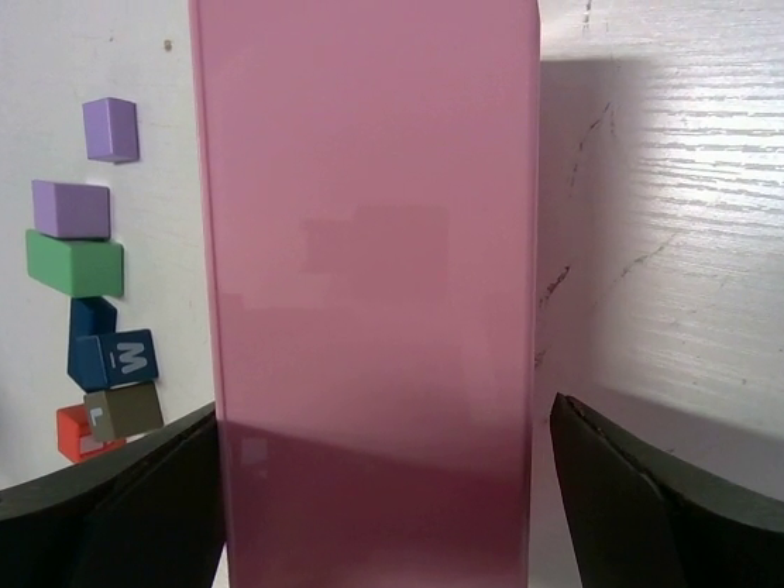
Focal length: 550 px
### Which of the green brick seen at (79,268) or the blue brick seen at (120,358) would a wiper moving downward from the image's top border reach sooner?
The green brick

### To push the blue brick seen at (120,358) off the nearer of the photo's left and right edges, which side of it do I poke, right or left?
Right

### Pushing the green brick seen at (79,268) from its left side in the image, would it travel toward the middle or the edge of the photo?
The middle

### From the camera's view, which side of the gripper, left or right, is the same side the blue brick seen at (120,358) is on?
Left

